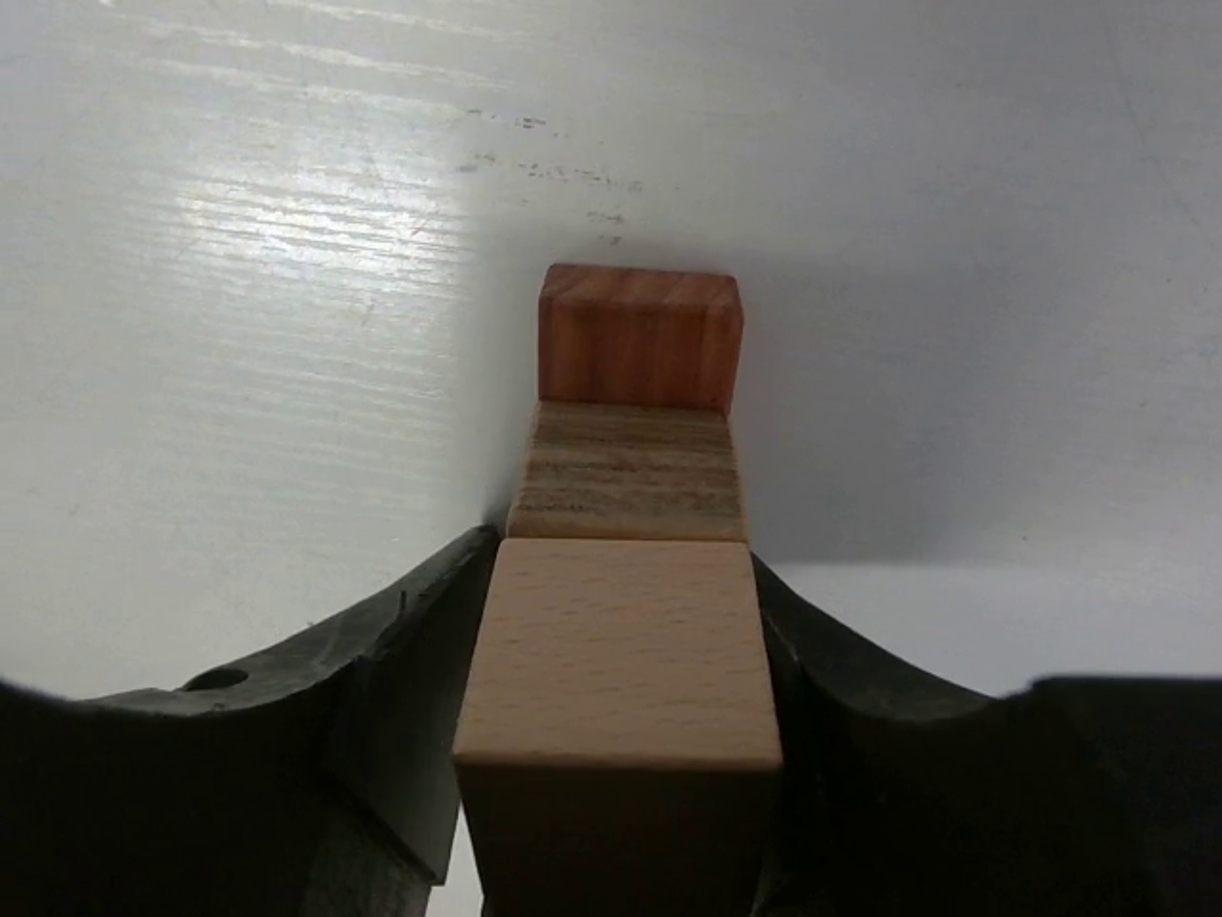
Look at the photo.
**Question:** Picture a shutter sliding down over the image from the top. Which gets covered first: the tan cube near (x=619, y=650) or the reddish block near (x=638, y=337)?
**Answer:** the reddish block

**Question:** If the items were listed from top to bottom as they appear in the image, would the tan cube near (x=619, y=650) come after the reddish block near (x=638, y=337)?
**Answer:** yes

